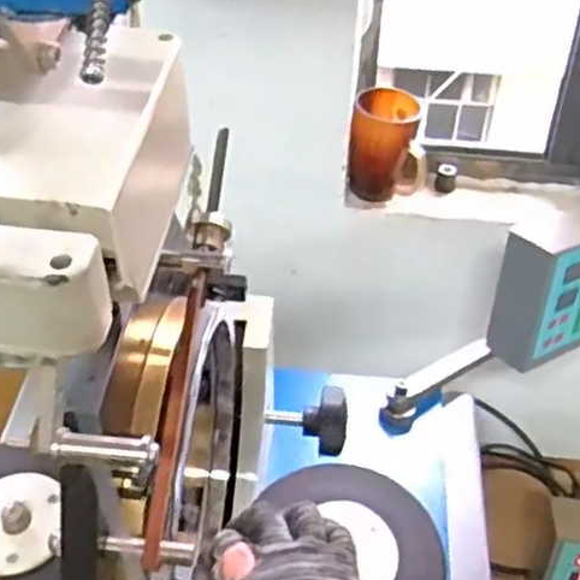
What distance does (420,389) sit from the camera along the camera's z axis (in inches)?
33.97

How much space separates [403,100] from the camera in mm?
968

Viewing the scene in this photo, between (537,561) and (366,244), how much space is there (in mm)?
435

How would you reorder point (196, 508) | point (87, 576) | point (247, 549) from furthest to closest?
1. point (196, 508)
2. point (247, 549)
3. point (87, 576)

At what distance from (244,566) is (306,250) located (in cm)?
57.5

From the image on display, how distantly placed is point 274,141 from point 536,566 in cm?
59.6

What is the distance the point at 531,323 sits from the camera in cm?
83.0

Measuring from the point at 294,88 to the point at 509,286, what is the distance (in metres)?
0.31

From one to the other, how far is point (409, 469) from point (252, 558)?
1.336ft

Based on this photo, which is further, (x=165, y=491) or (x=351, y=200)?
(x=351, y=200)

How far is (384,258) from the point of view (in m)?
1.01

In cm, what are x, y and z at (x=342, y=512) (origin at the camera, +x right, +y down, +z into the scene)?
(3.5, 14.9, 54.9)

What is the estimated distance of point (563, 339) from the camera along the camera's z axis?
2.850 ft

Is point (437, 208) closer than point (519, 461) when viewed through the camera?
Yes

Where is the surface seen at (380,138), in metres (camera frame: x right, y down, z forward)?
(0.103, -0.171, 0.916)

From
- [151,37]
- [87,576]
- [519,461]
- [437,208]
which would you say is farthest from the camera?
[519,461]

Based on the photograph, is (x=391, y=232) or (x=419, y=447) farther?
(x=391, y=232)

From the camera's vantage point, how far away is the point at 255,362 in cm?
69.0

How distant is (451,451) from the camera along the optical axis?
0.86 m

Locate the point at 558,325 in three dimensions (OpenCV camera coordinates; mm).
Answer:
(283, 37, 857)

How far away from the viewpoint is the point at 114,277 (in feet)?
0.81

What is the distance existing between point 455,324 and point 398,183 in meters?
0.20

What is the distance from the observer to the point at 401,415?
852 mm
